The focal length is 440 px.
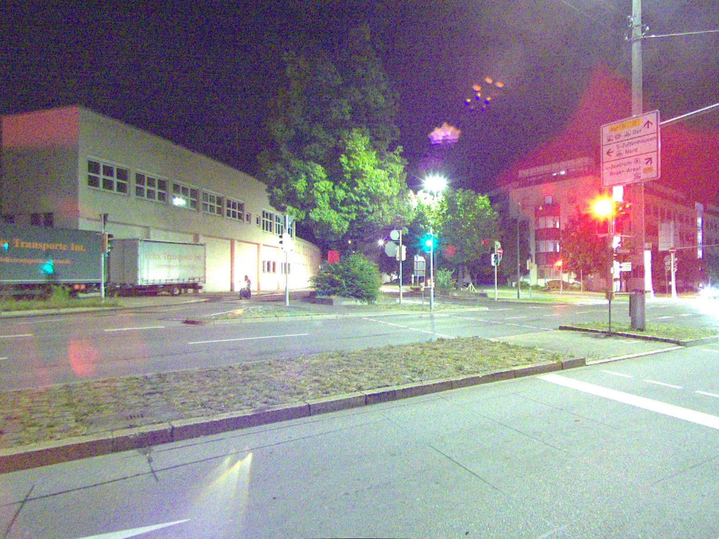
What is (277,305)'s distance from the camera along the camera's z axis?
65.2 ft

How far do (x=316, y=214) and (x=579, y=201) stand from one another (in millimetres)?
55556

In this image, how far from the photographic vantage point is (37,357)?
7.37 m

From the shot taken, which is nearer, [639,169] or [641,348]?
[641,348]

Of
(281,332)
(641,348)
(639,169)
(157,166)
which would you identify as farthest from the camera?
(157,166)

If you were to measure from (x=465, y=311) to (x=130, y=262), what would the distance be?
21569 millimetres

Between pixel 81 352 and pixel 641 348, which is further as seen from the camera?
pixel 641 348

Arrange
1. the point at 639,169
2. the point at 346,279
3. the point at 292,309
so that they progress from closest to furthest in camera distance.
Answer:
the point at 639,169 < the point at 292,309 < the point at 346,279

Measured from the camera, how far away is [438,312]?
1743 centimetres

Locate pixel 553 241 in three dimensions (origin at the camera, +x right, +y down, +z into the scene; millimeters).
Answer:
(31960, -4363, 72516)

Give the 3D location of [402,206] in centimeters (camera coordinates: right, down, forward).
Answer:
(261, -362, 2669)

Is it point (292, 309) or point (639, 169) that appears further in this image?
point (292, 309)

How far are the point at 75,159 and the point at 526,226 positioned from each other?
206ft

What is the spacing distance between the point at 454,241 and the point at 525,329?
28568mm

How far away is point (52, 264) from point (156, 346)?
19204 mm

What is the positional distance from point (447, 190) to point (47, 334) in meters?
34.2

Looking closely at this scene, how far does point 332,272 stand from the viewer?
79.9ft

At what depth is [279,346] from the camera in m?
8.73

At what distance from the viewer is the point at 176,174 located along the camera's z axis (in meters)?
35.8

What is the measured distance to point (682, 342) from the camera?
10.1 meters

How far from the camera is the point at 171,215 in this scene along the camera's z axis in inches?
1388

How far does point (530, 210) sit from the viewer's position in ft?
233

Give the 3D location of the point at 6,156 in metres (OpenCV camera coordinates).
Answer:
(-23.29, -7.14, 29.42)
